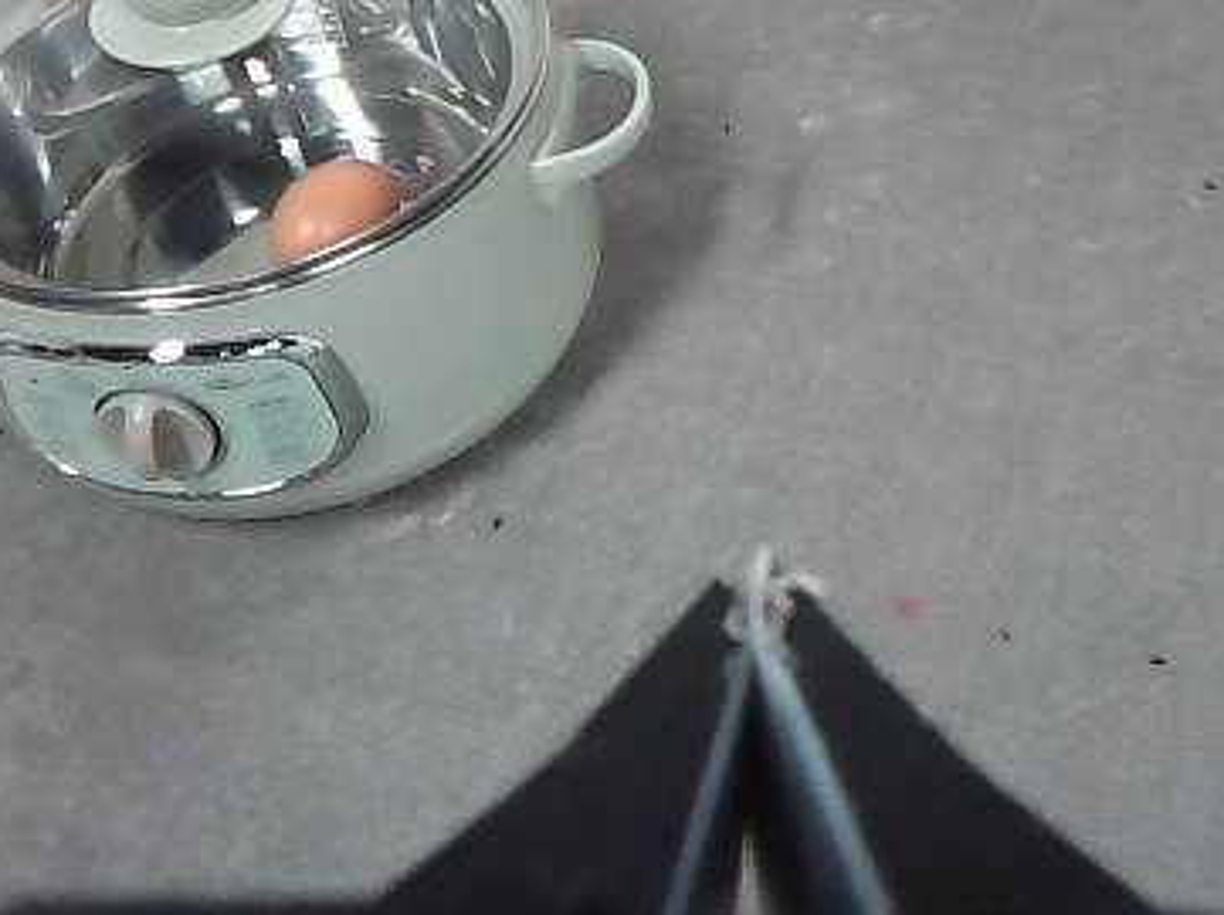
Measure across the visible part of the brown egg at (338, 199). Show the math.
True size ≈ 5.2 cm
Edge pixels: (268, 235), (389, 174)
Size in pixels = √((389 - 268)² + (235 - 174)²) = 136 px
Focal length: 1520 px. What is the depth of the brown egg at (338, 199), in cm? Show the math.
Distance from the camera = focal length · true size / size in pixels = 1520 · 5.2 / 136 = 58.1 cm
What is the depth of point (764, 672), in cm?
11.2
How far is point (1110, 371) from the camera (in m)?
0.606
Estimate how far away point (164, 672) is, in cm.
54.0
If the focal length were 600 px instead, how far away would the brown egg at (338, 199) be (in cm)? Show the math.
Distance from the camera = focal length · true size / size in pixels = 600 · 5.2 / 136 = 22.9 cm
